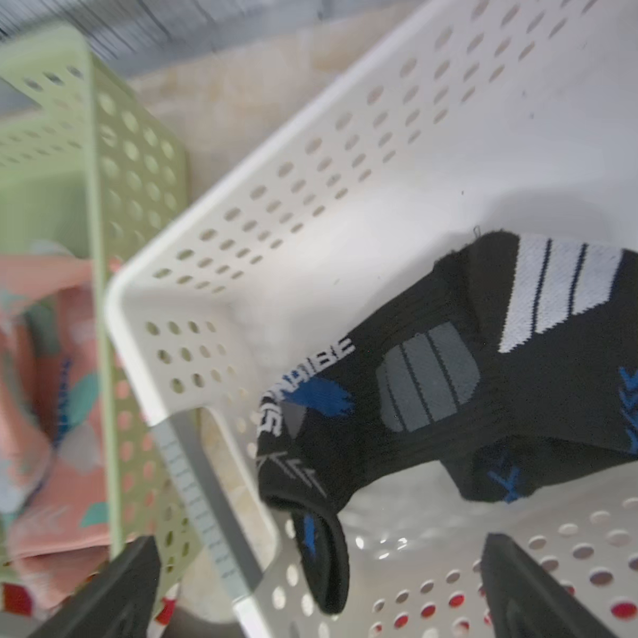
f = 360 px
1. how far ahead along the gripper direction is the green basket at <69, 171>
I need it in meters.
0.225 m ahead.
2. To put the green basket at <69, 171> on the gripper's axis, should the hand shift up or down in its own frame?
It's up in the gripper's frame.
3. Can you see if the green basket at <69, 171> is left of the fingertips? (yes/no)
Yes
